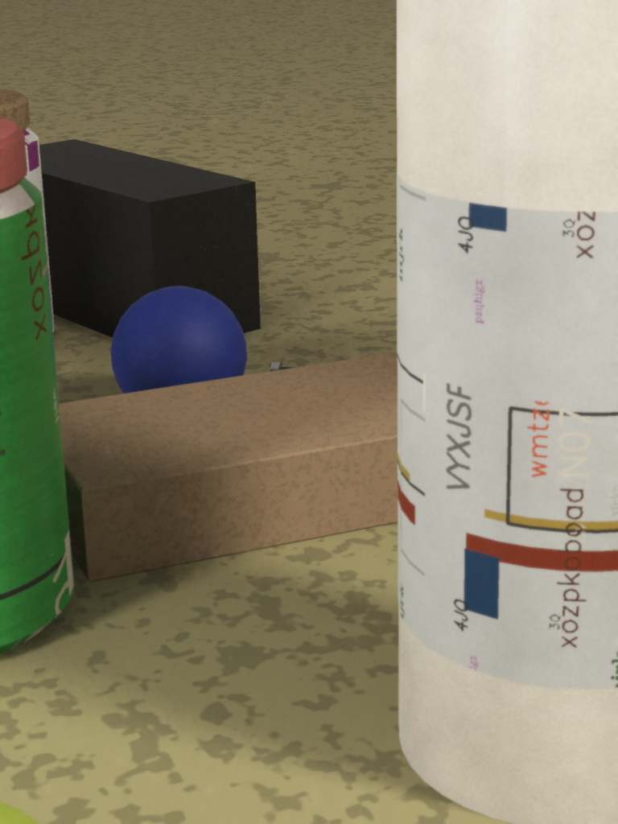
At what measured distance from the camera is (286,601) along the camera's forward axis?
0.502 m

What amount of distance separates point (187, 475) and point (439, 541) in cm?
16.0

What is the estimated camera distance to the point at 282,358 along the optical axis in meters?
0.734

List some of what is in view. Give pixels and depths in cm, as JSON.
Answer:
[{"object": "box", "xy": [230, 465], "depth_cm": 52.3}, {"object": "block", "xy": [144, 233], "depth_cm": 72.5}]

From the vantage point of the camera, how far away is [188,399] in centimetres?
58.4

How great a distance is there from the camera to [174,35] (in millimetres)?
1940

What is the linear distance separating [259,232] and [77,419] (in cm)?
42.1

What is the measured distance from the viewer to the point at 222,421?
1.843 feet

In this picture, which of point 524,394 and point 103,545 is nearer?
point 524,394

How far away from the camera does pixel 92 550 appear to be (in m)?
0.513

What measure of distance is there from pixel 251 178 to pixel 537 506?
0.794m

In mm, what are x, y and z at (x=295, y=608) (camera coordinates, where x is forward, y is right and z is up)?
(497, -4, -63)

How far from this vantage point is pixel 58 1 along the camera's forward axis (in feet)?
7.806

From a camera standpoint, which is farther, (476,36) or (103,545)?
(103,545)

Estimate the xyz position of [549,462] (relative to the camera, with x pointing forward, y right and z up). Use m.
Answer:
(0.351, 0.054, -0.011)

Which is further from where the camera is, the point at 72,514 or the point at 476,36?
the point at 72,514

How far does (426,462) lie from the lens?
37.3cm

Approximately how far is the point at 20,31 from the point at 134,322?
1.482 metres
